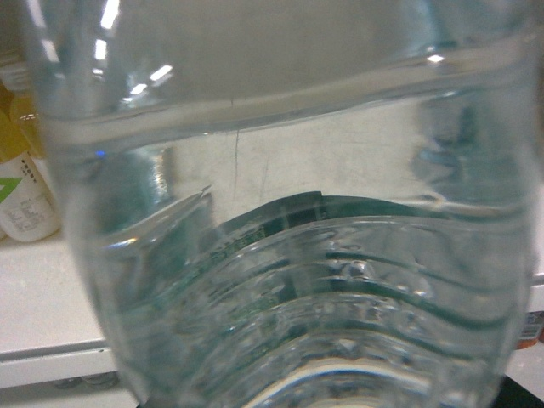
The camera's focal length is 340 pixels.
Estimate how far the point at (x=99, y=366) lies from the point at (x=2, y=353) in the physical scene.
My estimate is 100 mm.
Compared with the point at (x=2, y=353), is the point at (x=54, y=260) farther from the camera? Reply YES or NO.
YES
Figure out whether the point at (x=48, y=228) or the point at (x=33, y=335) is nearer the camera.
The point at (x=33, y=335) is closer.
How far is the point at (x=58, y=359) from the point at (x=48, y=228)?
Roughly 144 mm.
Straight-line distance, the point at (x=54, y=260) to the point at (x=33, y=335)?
Best guess: 102 mm.
